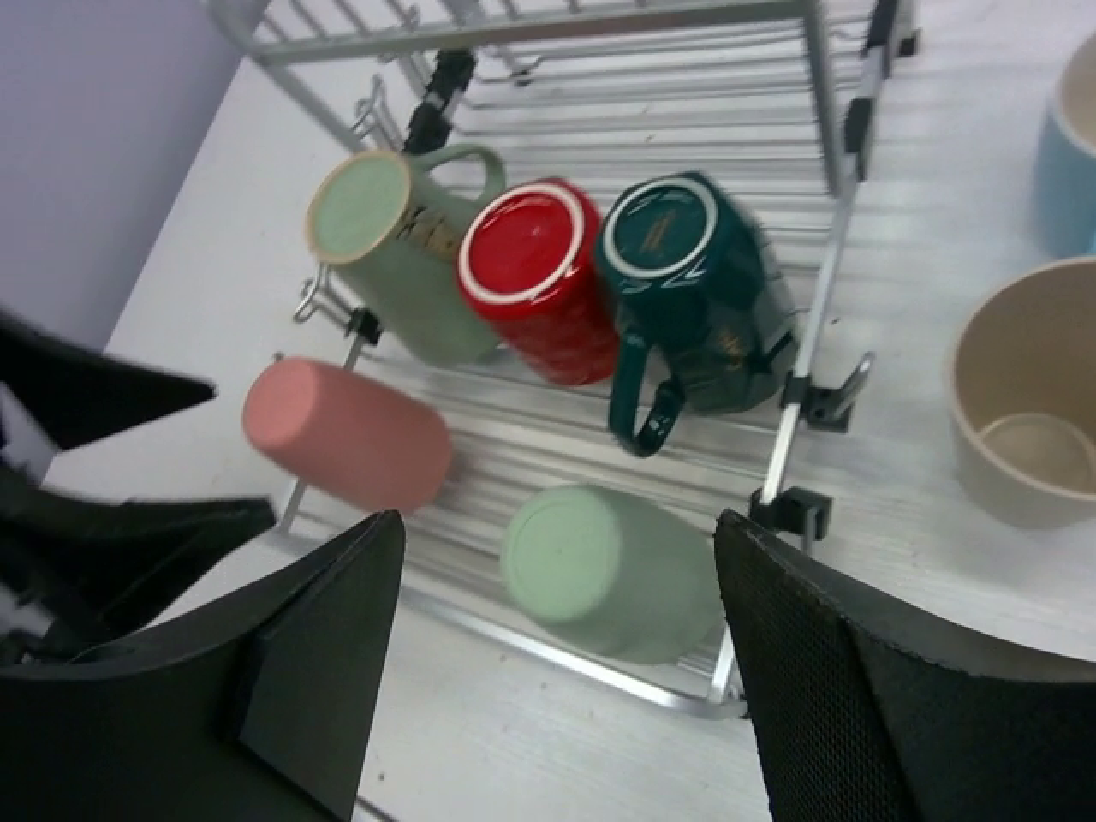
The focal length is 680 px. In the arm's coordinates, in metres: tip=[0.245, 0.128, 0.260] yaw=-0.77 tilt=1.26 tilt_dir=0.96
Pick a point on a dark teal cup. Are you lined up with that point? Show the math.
Dark teal cup: at (687, 264)
Spot straight below the gripper: (760, 598)
Error right in the picture ≈ 0.012 m (as if seen from straight overhead; perspective puts the point's pixel left of the landing spot)
Error up in the picture ≈ 0.112 m
Picture right, in the arm's axes = (cos(yaw), sin(yaw)) = (cos(-0.77), sin(-0.77)) = (0.718, -0.696)
Picture up, in the arm's axes = (-sin(yaw), cos(yaw)) = (0.696, 0.718)
Move = error right × picture right + error up × picture up = 0.012 × (0.718, -0.696) + 0.112 × (0.696, 0.718) = (0.087, 0.072) m
New position = tip + move = (0.245, 0.128) + (0.087, 0.072) = (0.332, 0.200) m
Distance to move = √(0.087² + 0.072²) = 0.113 m
Lined up (within 0.02 m)? 0.113 ≥ 0.02, so no
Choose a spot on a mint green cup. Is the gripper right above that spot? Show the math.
Mint green cup: at (613, 574)
Spot straight below the gripper: (760, 598)
Error right in the picture ≈ -0.025 m
Error up in the picture ≈ -0.003 m
Picture right, in the arm's axes = (cos(yaw), sin(yaw)) = (cos(-0.77), sin(-0.77)) = (0.718, -0.696)
Picture up, in the arm's axes = (-sin(yaw), cos(yaw)) = (0.696, 0.718)
Move = error right × picture right + error up × picture up = -0.025 × (0.718, -0.696) + (-0.003) × (0.696, 0.718) = (-0.020, 0.015) m
New position = tip + move = (0.245, 0.128) + (-0.020, 0.015) = (0.225, 0.143) m
Distance to move = √((-0.020)² + 0.015²) = 0.025 m
Lined up (within 0.02 m)? 0.025 ≥ 0.02, so no
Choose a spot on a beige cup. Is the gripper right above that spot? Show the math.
Beige cup: at (1024, 351)
Spot straight below the gripper: (760, 598)
Error right in the picture ≈ 0.134 m
Error up in the picture ≈ 0.095 m
Picture right, in the arm's axes = (cos(yaw), sin(yaw)) = (cos(-0.77), sin(-0.77)) = (0.718, -0.696)
Picture up, in the arm's axes = (-sin(yaw), cos(yaw)) = (0.696, 0.718)
Move = error right × picture right + error up × picture up = 0.134 × (0.718, -0.696) + 0.095 × (0.696, 0.718) = (0.162, -0.025) m
New position = tip + move = (0.245, 0.128) + (0.162, -0.025) = (0.407, 0.103) m
Distance to move = √(0.162² + (-0.025)²) = 0.164 m
Lined up (within 0.02 m)? 0.164 ≥ 0.02, so no
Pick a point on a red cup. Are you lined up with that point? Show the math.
Red cup: at (526, 274)
Spot straight below the gripper: (760, 598)
Error right in the picture ≈ -0.075 m
Error up in the picture ≈ 0.146 m
Picture right, in the arm's axes = (cos(yaw), sin(yaw)) = (cos(-0.77), sin(-0.77)) = (0.718, -0.696)
Picture up, in the arm's axes = (-sin(yaw), cos(yaw)) = (0.696, 0.718)
Move = error right × picture right + error up × picture up = -0.075 × (0.718, -0.696) + 0.146 × (0.696, 0.718) = (0.048, 0.157) m
New position = tip + move = (0.245, 0.128) + (0.048, 0.157) = (0.293, 0.285) m
Distance to move = √(0.048² + 0.157²) = 0.164 m
Lined up (within 0.02 m)? 0.164 ≥ 0.02, so no
